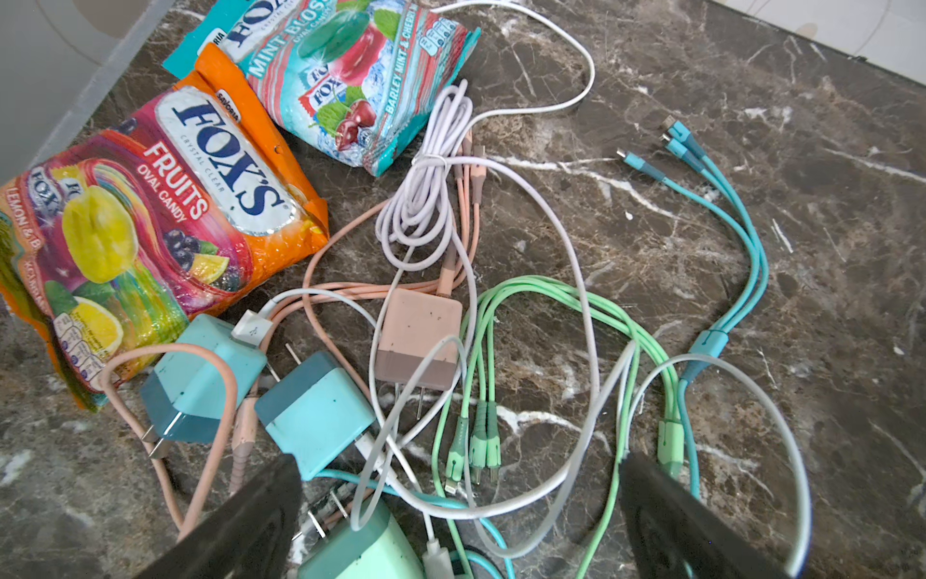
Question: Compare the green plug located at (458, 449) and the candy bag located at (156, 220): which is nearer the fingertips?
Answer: The green plug

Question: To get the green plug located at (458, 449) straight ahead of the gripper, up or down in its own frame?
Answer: Down

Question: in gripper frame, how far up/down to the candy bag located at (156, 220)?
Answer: Up by 4.2 cm

